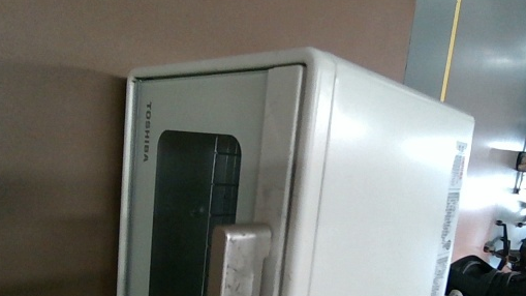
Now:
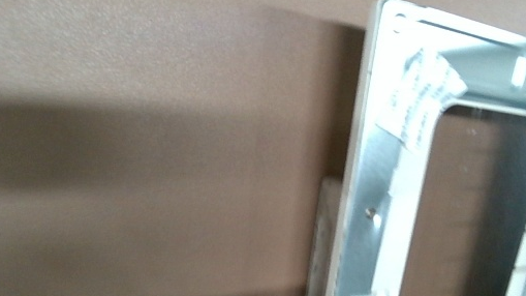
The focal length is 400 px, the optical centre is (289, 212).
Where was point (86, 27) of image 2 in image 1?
out of view
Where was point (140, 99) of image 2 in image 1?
out of view
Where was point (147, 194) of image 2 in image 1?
out of view
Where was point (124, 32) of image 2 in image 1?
out of view
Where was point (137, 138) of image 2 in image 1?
out of view
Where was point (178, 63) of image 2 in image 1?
out of view
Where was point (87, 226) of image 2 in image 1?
out of view
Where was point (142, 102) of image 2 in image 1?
out of view
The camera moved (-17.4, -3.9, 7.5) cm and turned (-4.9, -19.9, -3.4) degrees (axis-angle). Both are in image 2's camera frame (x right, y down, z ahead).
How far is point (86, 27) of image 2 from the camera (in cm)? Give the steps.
In image 1: out of view, so can't triangulate
Depth by eye: about 13.9 cm
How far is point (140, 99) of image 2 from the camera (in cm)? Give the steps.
In image 1: out of view, so can't triangulate
Depth by eye: about 15.3 cm
